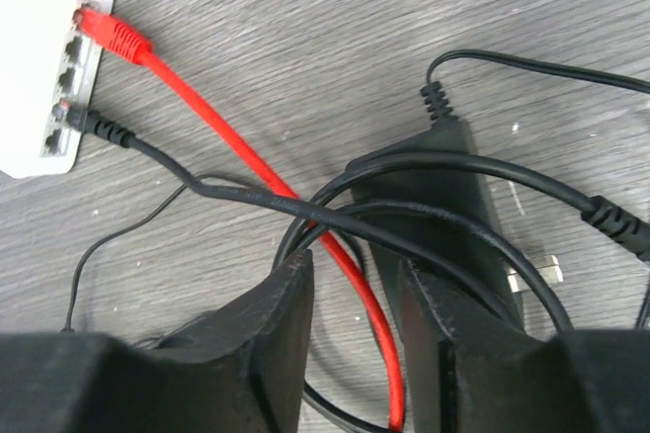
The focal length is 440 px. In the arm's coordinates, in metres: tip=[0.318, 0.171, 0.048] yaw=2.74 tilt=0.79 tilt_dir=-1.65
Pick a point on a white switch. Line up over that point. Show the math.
White switch: at (2, 75)
Spot straight below the gripper: (370, 252)
Error right in the picture ≈ -0.169 m
Error up in the picture ≈ 0.073 m
Picture right, in the arm's axes = (cos(yaw), sin(yaw)) = (cos(2.74), sin(2.74)) = (-0.920, 0.391)
Picture up, in the arm's axes = (-sin(yaw), cos(yaw)) = (-0.391, -0.920)
Move = error right × picture right + error up × picture up = -0.169 × (-0.920, 0.391) + 0.073 × (-0.391, -0.920) = (0.127, -0.133) m
Goal = tip + move = (0.318, 0.171) + (0.127, -0.133) = (0.445, 0.038) m
Distance to move = √(0.127² + (-0.133)²) = 0.184 m
Lined up already (within 0.02 m)? 0.184 ≥ 0.02, so no
